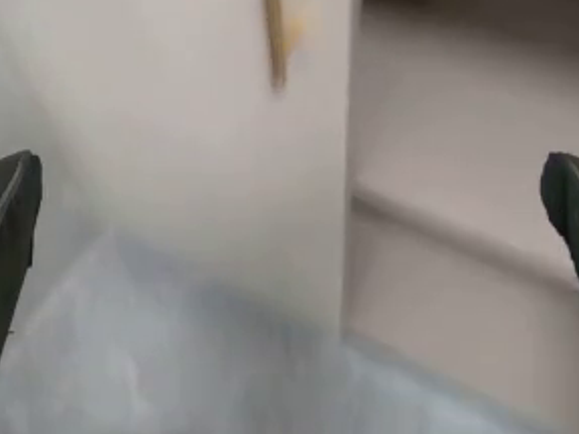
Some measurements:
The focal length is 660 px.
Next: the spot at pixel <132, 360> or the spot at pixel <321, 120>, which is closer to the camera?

The spot at pixel <321, 120>

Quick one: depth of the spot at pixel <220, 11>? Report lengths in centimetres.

44.6 cm

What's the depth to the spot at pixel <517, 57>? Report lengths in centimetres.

60.5 cm

